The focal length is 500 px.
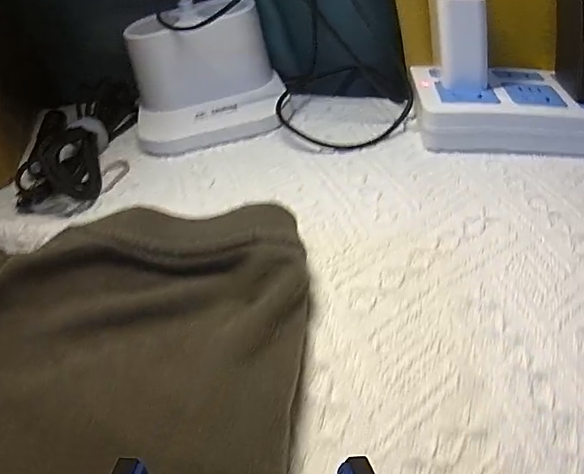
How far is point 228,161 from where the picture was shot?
0.951 ft

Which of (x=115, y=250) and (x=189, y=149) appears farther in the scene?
(x=189, y=149)

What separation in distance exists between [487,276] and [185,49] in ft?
0.76

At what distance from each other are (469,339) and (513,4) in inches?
8.53

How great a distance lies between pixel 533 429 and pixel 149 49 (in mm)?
302

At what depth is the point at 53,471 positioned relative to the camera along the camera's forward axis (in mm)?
131

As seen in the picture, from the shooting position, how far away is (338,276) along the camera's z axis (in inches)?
7.98

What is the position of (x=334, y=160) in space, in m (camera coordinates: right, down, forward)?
(0.023, -0.043, 0.274)

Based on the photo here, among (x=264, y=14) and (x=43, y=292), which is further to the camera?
(x=264, y=14)

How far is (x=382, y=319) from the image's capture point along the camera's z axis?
0.18 metres

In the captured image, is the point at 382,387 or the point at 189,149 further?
the point at 189,149

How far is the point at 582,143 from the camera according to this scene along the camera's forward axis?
0.25 metres

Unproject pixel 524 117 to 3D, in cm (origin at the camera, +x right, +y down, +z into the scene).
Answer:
(12.7, -7.0, 24.8)

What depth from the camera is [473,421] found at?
0.470ft

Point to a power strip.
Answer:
[547, 112]

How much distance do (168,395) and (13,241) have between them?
0.532 ft

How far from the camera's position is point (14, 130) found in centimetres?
33.8

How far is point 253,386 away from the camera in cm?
15.0
